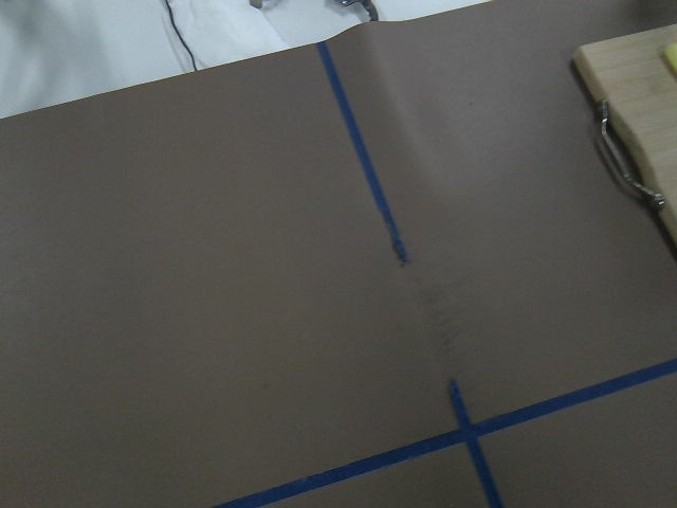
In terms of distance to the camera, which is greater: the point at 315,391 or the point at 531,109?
It would be the point at 531,109.
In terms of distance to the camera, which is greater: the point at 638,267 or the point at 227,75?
It would be the point at 227,75.
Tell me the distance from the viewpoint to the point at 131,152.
Roughly 18.4 in.
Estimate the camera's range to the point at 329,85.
Looks like 19.3 in.
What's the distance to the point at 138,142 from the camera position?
About 18.5 in from the camera.
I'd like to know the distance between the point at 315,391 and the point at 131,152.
About 11.1 in.
